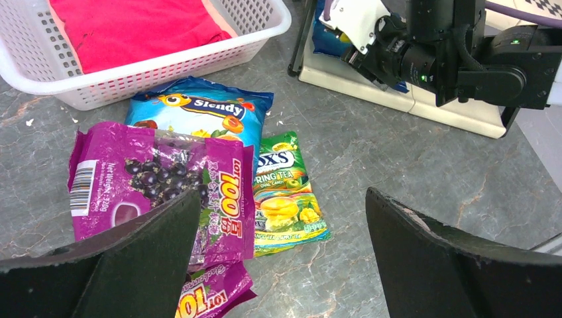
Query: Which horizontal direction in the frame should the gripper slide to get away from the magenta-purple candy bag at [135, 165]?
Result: right
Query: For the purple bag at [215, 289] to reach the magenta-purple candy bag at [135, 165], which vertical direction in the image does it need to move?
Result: up
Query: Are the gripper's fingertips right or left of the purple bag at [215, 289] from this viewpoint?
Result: right
